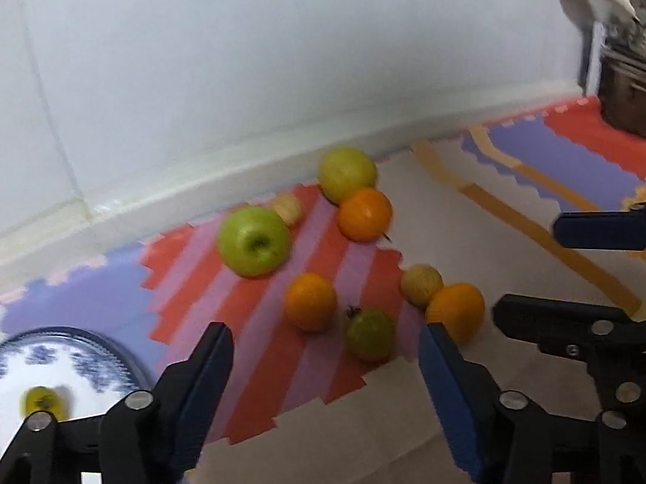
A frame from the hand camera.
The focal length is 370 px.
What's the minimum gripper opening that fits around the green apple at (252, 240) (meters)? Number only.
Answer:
0.048
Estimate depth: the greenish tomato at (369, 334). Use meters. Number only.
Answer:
0.185
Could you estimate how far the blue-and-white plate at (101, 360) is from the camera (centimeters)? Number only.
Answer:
18.5
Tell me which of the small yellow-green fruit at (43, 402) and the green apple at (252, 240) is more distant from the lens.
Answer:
green apple
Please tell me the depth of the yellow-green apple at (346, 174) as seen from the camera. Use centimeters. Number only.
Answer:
28.9
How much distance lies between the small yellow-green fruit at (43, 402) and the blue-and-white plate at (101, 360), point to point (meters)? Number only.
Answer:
0.048
